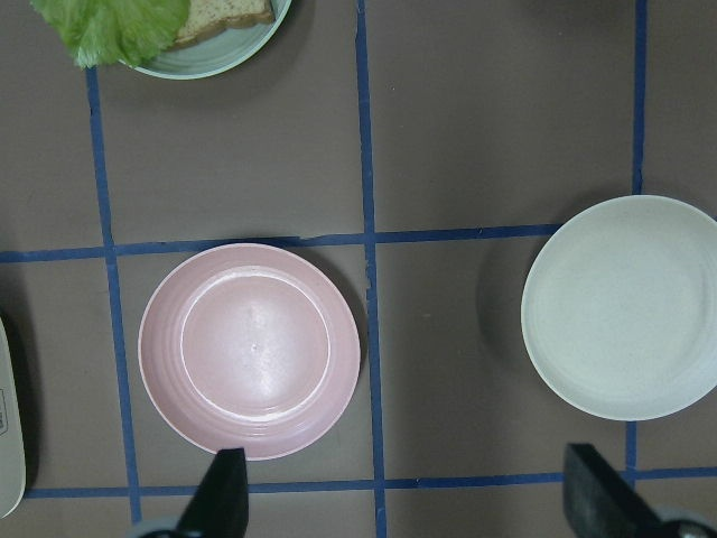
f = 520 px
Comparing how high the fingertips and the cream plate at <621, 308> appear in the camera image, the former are lower.
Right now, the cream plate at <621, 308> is 39 cm from the gripper tips.
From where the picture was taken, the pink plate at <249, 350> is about 50 cm away.
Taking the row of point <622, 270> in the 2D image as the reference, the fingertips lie below it.
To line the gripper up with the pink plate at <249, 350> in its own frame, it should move 12 cm left and 6 cm down.
